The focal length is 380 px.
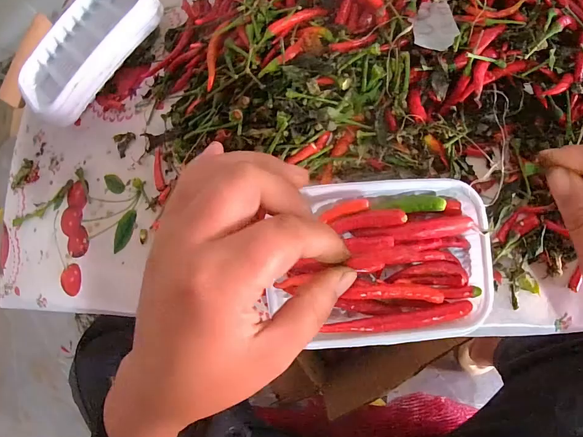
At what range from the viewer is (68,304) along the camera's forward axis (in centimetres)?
26.1

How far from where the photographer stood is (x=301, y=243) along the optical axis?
149 mm

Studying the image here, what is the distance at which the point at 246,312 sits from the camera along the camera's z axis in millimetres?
137

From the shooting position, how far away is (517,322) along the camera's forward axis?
209mm

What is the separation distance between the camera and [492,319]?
21.2 cm

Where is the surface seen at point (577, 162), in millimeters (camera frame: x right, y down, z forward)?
(128, -31, 135)

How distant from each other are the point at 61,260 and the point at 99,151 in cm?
9.2

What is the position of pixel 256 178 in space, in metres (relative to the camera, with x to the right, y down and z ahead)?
(-0.015, -0.016, 0.153)

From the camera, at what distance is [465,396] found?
2.073 ft

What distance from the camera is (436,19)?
0.687 ft

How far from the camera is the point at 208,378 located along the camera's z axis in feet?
0.463

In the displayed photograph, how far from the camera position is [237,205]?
5.72 inches

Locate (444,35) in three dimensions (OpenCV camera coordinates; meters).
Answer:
(0.090, -0.119, 0.204)
